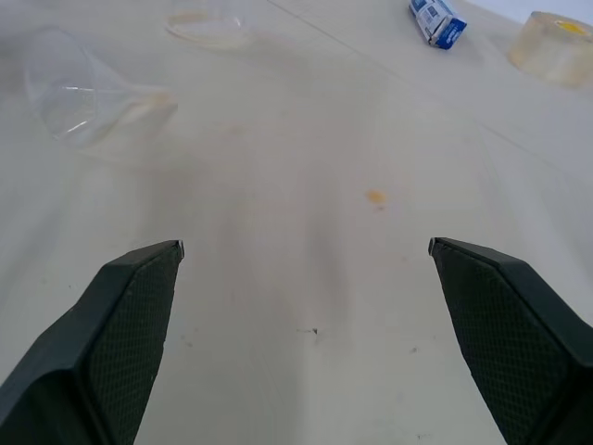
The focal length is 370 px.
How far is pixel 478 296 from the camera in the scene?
7.9 centimetres

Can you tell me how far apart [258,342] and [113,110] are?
0.194 meters

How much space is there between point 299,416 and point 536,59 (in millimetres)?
537

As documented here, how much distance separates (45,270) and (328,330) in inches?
5.19

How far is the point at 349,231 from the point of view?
213 mm

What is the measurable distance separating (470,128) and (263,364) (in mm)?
291

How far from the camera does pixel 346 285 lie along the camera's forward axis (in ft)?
0.615

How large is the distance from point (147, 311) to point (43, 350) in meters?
0.021

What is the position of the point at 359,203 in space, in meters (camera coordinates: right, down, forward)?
(0.044, -0.011, 0.232)

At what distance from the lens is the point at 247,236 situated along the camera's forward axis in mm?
197

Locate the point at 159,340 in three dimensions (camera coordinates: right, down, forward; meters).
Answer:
(-0.030, 0.027, 0.082)

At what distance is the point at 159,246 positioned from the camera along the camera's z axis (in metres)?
0.093

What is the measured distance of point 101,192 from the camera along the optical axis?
202 millimetres

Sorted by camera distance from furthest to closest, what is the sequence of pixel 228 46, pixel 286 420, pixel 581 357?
pixel 228 46 → pixel 286 420 → pixel 581 357

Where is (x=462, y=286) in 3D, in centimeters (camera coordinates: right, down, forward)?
(4.1, 1.6, 8.6)

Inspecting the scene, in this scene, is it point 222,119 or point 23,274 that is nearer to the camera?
point 23,274

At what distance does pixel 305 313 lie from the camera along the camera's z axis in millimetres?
172

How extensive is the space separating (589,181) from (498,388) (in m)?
0.323

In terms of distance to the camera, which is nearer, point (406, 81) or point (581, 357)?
point (581, 357)

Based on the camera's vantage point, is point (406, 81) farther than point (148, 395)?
Yes

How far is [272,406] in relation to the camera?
14.0cm

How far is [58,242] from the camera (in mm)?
176

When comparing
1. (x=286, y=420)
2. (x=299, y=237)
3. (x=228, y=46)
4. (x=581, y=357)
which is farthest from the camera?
(x=228, y=46)
